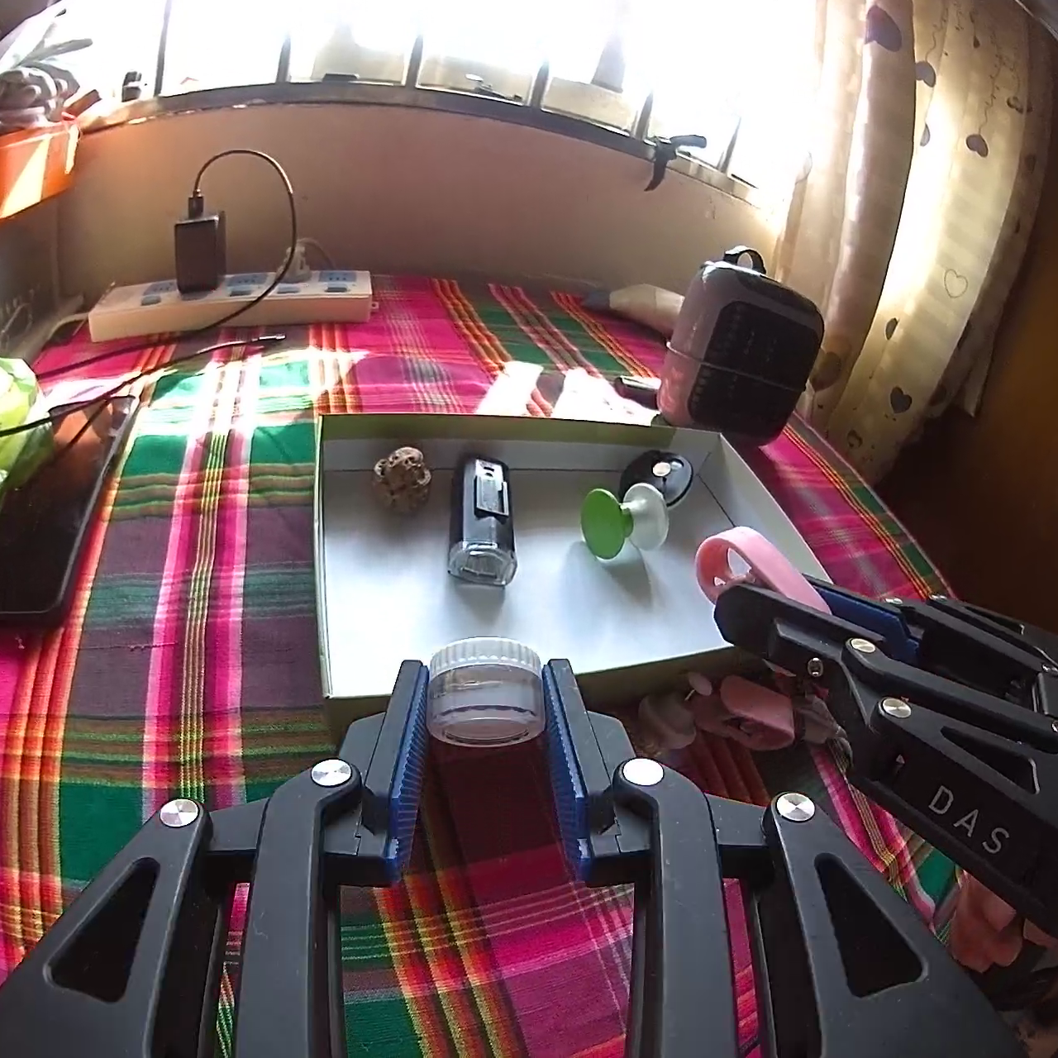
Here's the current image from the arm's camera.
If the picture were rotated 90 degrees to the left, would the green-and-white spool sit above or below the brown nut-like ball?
above
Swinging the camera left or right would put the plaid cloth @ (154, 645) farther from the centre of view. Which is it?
right
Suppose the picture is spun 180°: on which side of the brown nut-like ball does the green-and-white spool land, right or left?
left
